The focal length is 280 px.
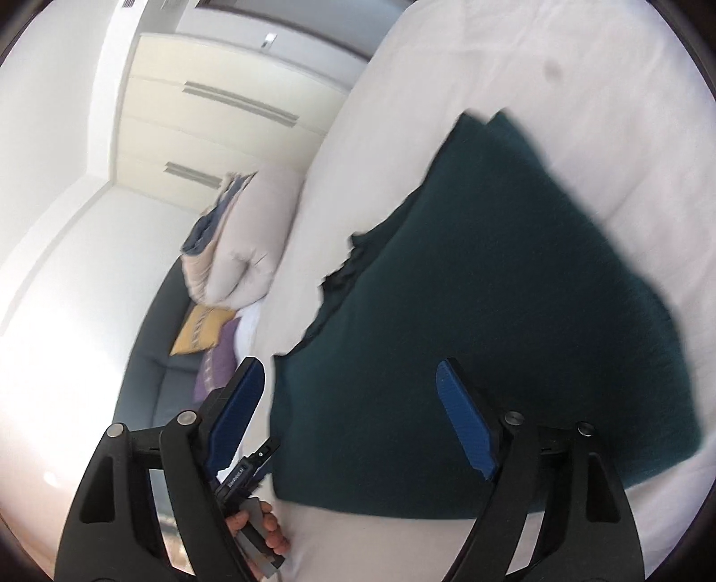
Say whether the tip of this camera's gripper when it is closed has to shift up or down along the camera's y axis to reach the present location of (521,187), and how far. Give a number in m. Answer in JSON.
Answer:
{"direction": "up", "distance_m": 0.102}

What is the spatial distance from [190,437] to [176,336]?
5.952 ft

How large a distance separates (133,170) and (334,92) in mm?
2167

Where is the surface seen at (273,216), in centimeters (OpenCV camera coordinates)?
(-30.5, -26.8, 99.1)

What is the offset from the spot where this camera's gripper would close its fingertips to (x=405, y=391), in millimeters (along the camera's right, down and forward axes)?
(38, 41, 66)

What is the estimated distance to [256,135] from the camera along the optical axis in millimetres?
1811

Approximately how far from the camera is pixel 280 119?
5.578 ft

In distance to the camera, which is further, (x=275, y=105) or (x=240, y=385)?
(x=275, y=105)

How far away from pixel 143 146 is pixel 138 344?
184.8cm

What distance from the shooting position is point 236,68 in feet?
4.355

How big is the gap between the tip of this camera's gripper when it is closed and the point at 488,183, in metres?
0.154

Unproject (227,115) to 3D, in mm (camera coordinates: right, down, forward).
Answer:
(-963, -1316, 1646)

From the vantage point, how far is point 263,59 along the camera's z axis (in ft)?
4.237

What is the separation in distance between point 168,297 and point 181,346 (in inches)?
17.33

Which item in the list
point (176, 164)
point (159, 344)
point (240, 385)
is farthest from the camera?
point (176, 164)

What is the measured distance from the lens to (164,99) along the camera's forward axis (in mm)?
1439

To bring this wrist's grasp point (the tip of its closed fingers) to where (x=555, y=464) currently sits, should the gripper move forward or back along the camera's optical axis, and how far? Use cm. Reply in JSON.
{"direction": "back", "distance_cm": 7.7}

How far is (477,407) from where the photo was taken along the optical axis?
0.260 ft

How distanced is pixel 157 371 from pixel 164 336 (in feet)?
0.817

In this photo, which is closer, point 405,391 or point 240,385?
point 240,385

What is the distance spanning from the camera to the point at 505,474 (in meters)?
0.050

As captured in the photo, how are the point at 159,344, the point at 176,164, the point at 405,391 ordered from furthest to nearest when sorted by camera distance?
the point at 176,164, the point at 159,344, the point at 405,391

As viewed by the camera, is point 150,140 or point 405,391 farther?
point 150,140

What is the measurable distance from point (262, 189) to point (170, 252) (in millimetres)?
1742

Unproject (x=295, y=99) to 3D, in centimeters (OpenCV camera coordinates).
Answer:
(-40.6, -130.6, 155.9)

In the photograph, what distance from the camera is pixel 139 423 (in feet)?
3.431

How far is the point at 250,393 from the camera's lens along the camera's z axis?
0.315 ft
